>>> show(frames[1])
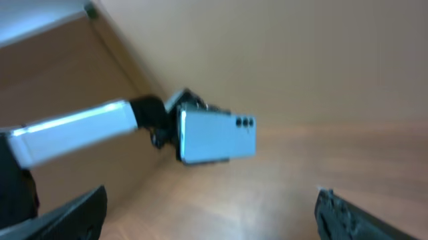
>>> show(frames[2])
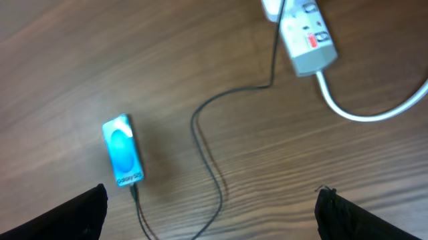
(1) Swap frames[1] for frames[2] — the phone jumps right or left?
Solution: Left.
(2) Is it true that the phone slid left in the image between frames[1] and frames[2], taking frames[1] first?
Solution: Yes.
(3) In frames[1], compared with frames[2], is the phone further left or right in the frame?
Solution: Right.
